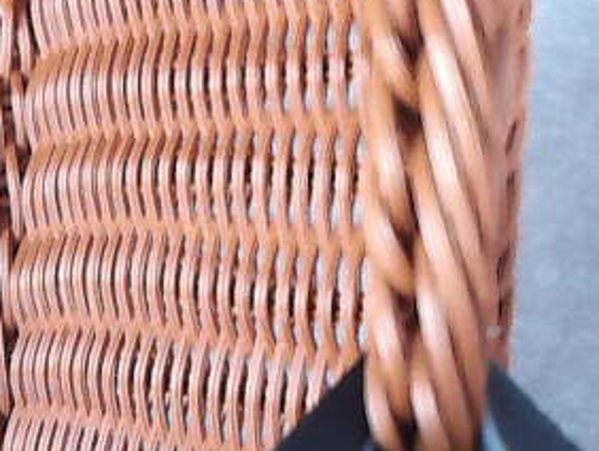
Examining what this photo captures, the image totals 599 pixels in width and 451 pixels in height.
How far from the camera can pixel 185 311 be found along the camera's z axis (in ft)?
0.65

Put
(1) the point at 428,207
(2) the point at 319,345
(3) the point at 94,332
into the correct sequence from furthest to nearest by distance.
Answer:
(3) the point at 94,332 → (2) the point at 319,345 → (1) the point at 428,207

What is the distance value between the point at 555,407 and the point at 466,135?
1.043ft

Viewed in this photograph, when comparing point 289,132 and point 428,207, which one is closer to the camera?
point 428,207

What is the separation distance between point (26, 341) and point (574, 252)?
0.840 feet

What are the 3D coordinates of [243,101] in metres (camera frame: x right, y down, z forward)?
(-0.011, -0.025, 0.197)

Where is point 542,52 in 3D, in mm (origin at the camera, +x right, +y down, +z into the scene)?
(118, -85, 454)

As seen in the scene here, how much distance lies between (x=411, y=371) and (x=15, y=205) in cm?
16.4

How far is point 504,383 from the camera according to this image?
0.382 ft

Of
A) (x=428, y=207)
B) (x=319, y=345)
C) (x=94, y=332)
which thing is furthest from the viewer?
(x=94, y=332)

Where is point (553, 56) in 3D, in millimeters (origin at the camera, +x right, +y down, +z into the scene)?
(123, -82, 451)

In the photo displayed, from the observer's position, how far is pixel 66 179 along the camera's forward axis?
232 mm

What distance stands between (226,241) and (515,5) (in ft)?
0.32

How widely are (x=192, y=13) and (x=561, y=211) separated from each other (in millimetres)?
256

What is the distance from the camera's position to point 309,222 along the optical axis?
0.18m

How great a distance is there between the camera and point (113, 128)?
22.3cm

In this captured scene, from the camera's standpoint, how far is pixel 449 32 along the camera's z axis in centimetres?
9.9

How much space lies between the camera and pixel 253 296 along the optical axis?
0.19 m

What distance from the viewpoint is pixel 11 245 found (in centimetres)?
24.0

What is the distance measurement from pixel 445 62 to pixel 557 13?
38.8 centimetres

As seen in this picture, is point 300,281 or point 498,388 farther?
point 300,281

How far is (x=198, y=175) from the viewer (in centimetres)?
20.2

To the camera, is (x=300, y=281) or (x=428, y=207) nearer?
(x=428, y=207)
